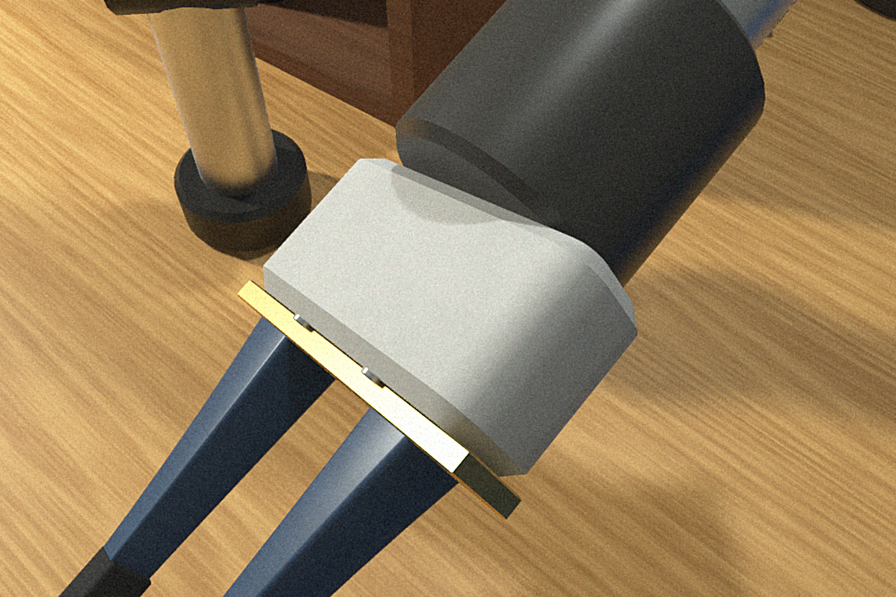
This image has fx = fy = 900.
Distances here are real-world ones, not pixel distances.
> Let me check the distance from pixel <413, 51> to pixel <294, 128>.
roughly 11.1 cm
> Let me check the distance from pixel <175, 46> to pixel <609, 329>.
roughly 32.3 cm
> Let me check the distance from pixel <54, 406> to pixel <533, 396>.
roughly 38.1 cm
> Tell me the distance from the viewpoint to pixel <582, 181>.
roughly 19.7 cm
